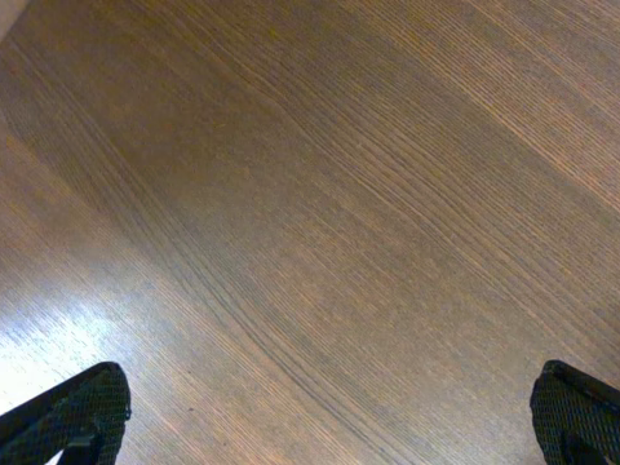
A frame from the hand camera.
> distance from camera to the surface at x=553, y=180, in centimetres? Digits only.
31.3
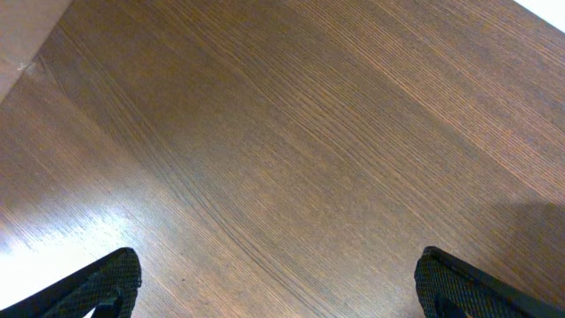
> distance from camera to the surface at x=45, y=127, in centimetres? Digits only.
39.7
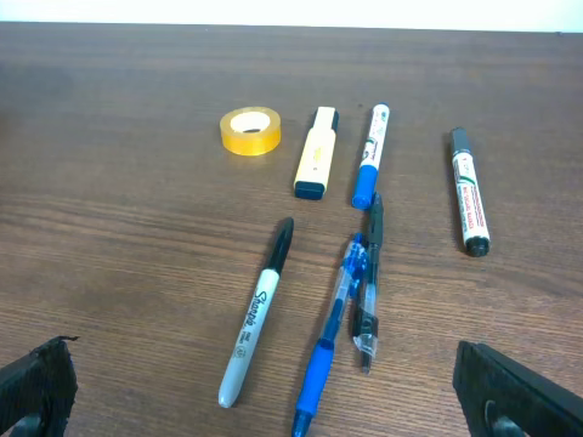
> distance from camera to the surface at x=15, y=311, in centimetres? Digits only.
25.0
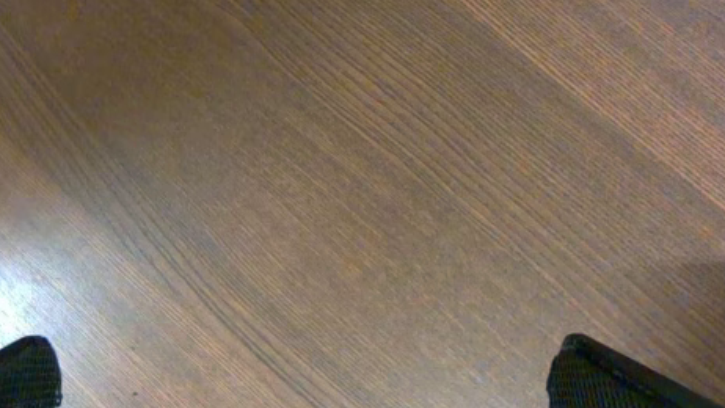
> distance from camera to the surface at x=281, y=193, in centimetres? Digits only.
34.7
